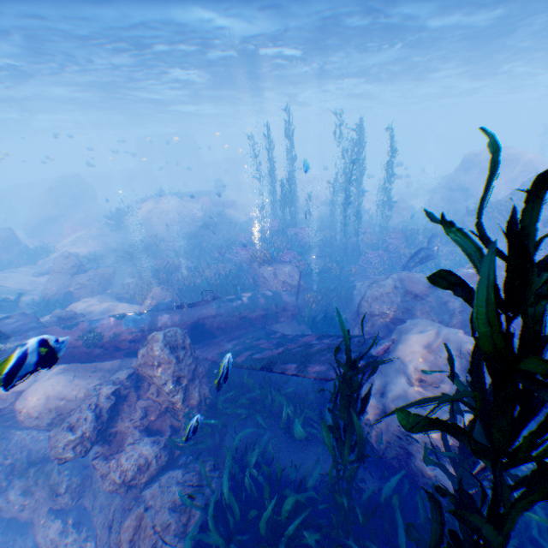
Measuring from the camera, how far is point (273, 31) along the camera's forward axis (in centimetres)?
1571

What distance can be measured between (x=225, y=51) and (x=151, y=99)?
616 inches

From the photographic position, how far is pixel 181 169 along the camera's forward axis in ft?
149

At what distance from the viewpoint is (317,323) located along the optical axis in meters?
10.3

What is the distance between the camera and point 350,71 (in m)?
24.7

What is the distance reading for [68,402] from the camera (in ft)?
23.4

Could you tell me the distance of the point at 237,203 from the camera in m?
34.0

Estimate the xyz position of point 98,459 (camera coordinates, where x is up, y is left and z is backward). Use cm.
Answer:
(-422, 399, -624)

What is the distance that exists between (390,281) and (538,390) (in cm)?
874

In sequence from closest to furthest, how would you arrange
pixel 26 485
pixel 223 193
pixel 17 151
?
pixel 26 485
pixel 223 193
pixel 17 151

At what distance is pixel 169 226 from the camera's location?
21.8 meters

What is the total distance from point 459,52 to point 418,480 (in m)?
29.8

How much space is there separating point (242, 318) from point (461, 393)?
8.88 metres

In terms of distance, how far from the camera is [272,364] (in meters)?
6.15

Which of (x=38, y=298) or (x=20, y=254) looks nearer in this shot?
(x=38, y=298)

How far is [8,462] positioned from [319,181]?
124ft

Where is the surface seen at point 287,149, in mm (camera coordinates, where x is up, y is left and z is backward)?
(8952, -954, -19688)

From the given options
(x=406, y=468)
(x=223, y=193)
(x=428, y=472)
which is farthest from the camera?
(x=223, y=193)

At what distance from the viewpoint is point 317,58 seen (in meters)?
20.8

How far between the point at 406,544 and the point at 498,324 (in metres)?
5.27

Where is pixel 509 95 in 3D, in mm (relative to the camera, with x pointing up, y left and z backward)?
(29320, -38602, -45000)

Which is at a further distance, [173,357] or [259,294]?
[259,294]

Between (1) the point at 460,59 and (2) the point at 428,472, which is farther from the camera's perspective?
(1) the point at 460,59
